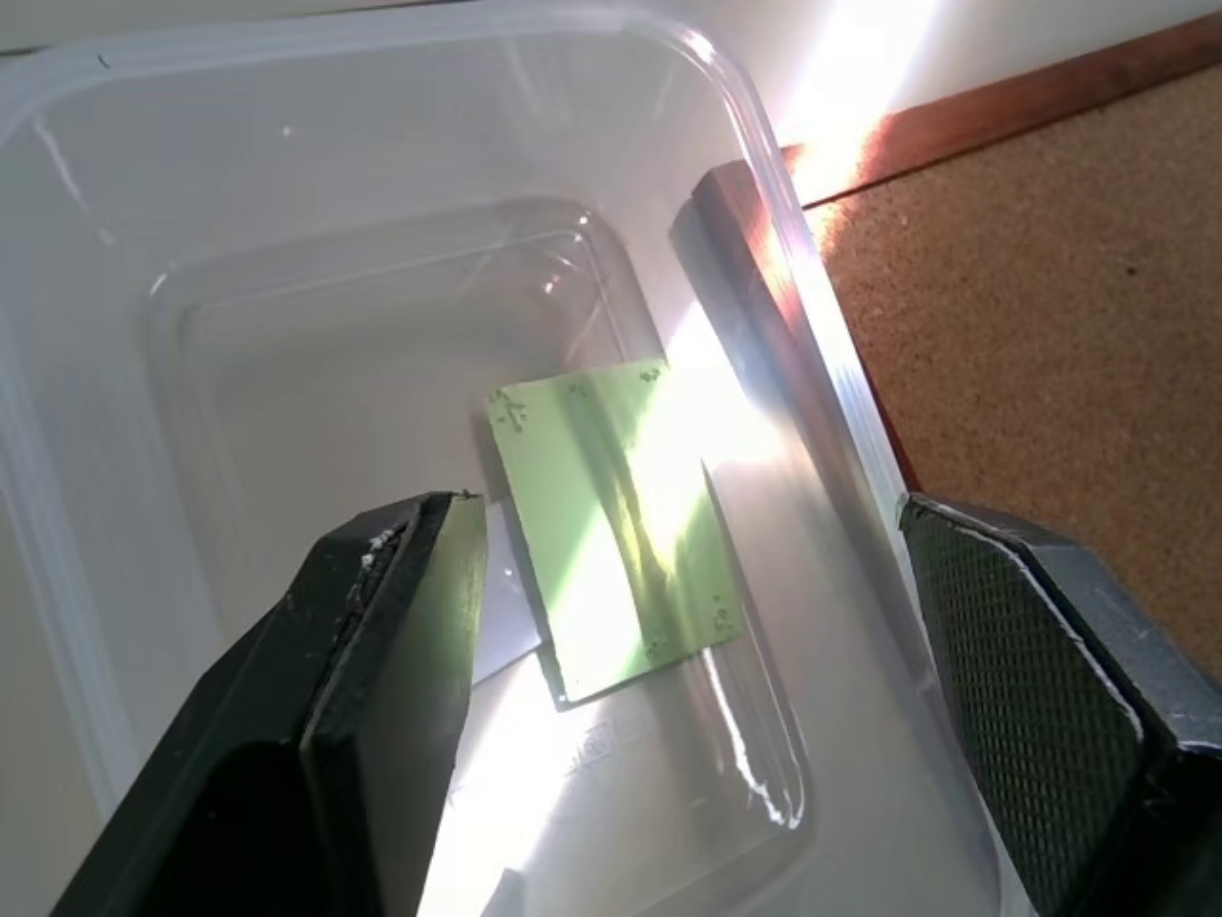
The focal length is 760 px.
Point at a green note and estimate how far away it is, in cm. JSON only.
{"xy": [611, 535], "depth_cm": 18.6}
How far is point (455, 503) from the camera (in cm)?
9.0
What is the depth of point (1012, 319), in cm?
23.9
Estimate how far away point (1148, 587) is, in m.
0.24
